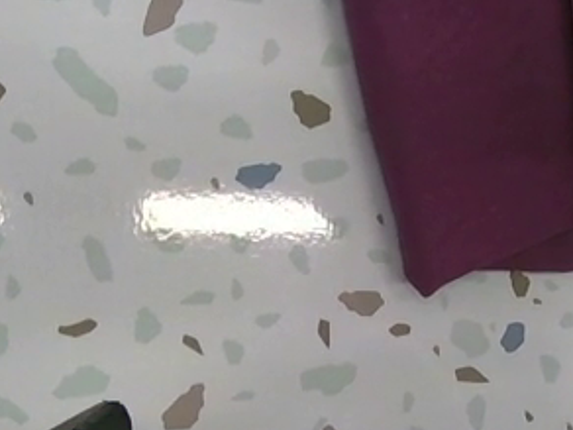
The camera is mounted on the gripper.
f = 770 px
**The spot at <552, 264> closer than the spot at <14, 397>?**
no

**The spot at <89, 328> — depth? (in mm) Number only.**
314

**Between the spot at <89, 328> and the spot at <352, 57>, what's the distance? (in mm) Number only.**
163

